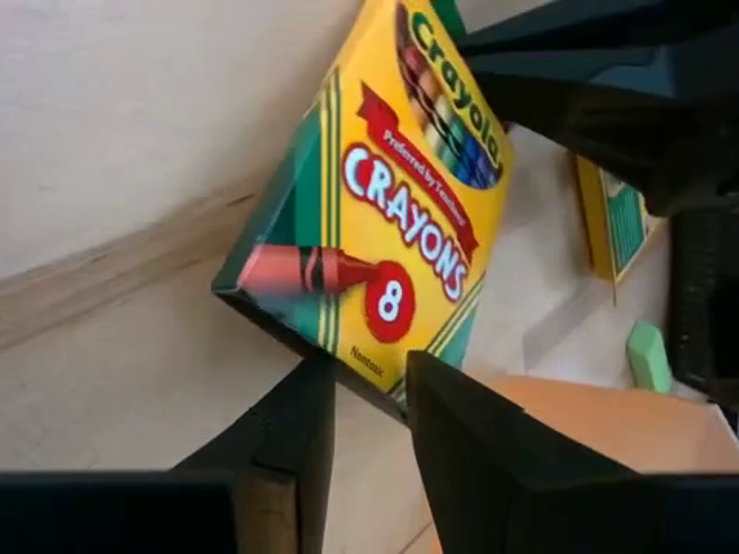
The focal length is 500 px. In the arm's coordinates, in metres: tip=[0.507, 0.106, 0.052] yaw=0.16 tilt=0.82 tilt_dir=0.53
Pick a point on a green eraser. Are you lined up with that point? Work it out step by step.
Green eraser: at (645, 345)
Going straight down, the gripper lands at: (369, 367)
Error right in the picture ≈ 0.250 m
Error up in the picture ≈ -0.032 m, after correcting for the viewing angle (in raw pixels, the point is above the landing spot)
Picture right, in the arm's axes = (cos(yaw), sin(yaw)) = (cos(0.16), sin(0.16)) = (0.987, 0.159)
Picture up, in the arm's axes = (-sin(yaw), cos(yaw)) = (-0.159, 0.987)
Move = error right · picture right + error up · picture up = 0.250 · (0.987, 0.159) + (-0.032) · (-0.159, 0.987) = (0.252, 0.008) m
New position = tip + move = (0.507, 0.106) + (0.252, 0.008) = (0.759, 0.114) m
Distance to move = √(0.252² + 0.008²) = 0.252 m
Lined up (within 0.02 m)? 0.252 ≥ 0.02, so no
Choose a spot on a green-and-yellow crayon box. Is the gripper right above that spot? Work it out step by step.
Green-and-yellow crayon box: at (354, 270)
Going straight down, the gripper lands at: (369, 367)
Error right in the picture ≈ -0.004 m
Error up in the picture ≈ 0.022 m
Picture right, in the arm's axes = (cos(yaw), sin(yaw)) = (cos(0.16), sin(0.16)) = (0.987, 0.159)
Picture up, in the arm's axes = (-sin(yaw), cos(yaw)) = (-0.159, 0.987)
Move = error right · picture right + error up · picture up = -0.004 · (0.987, 0.159) + 0.022 · (-0.159, 0.987) = (-0.007, 0.021) m
New position = tip + move = (0.507, 0.106) + (-0.007, 0.021) = (0.500, 0.127) m
Distance to move = √((-0.007)² + 0.021²) = 0.022 m
Lined up (within 0.02 m)? 0.022 ≥ 0.02, so no
